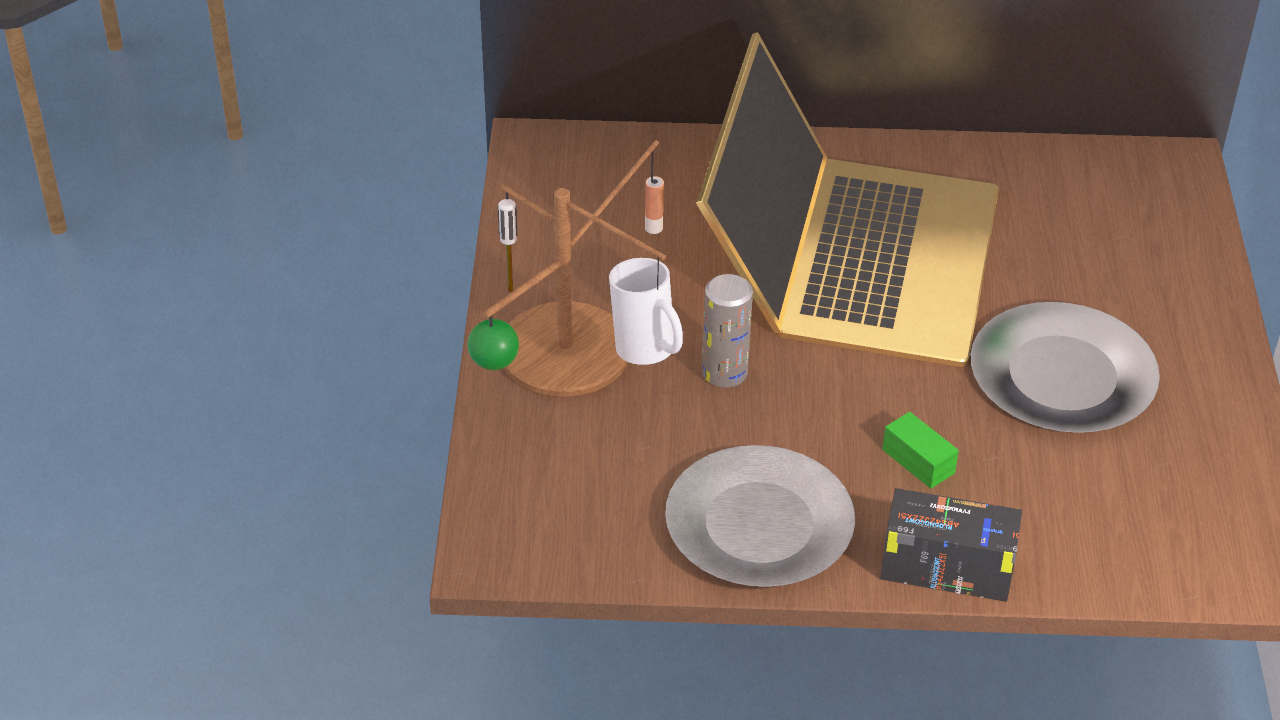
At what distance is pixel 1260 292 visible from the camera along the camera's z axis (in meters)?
3.727

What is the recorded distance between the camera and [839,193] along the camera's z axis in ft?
8.999

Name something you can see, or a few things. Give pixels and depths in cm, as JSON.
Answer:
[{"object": "plate", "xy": [1065, 367], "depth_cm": 253.4}]

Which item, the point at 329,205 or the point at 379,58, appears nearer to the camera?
the point at 329,205

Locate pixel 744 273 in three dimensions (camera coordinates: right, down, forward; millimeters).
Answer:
(120, -99, 2514)

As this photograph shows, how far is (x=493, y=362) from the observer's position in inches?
94.47

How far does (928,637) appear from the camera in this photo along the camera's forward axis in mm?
3182

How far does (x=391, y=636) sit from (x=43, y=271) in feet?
3.364

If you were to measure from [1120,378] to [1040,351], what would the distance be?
0.319 feet

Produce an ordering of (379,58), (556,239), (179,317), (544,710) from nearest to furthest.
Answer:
(556,239) → (544,710) → (179,317) → (379,58)

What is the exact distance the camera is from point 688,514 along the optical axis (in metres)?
2.355

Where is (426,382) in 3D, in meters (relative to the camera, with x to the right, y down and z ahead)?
(-0.346, 0.036, 3.551)

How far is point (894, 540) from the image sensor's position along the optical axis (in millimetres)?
2260

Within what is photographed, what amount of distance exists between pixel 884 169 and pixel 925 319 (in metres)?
0.280

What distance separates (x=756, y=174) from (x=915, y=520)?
529mm

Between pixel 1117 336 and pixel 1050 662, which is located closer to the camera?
pixel 1117 336

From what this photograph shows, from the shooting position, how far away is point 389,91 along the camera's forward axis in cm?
410.8

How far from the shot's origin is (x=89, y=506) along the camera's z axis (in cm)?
335.0
